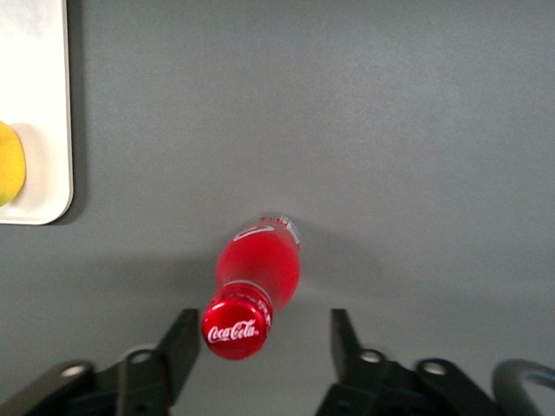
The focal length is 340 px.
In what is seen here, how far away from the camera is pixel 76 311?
0.323 meters

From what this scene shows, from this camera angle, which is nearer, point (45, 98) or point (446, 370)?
point (446, 370)

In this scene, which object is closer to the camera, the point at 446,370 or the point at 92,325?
the point at 446,370

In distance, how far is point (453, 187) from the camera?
0.300 meters

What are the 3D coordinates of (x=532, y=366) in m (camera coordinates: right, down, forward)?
(0.238, 0.150, 0.314)

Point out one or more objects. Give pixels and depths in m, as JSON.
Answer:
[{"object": "coke bottle", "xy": [256, 282], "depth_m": 0.157}, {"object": "yellow fruit", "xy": [9, 165], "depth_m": 0.285}, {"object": "tray", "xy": [39, 113], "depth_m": 0.303}]

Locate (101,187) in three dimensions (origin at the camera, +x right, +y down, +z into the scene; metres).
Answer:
(-0.168, -0.020, 0.309)

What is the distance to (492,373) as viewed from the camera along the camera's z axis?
0.316 m

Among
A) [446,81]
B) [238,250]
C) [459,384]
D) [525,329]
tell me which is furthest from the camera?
[525,329]

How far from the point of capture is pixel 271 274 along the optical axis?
0.174 metres

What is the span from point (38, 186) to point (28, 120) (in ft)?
0.202

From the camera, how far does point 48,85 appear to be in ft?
0.984

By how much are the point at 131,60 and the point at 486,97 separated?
31.6cm

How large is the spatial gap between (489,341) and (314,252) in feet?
0.613

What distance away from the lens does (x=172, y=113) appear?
301mm

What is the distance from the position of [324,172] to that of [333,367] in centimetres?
18.6

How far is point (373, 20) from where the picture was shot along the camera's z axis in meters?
0.287

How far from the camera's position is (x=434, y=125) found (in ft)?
0.967
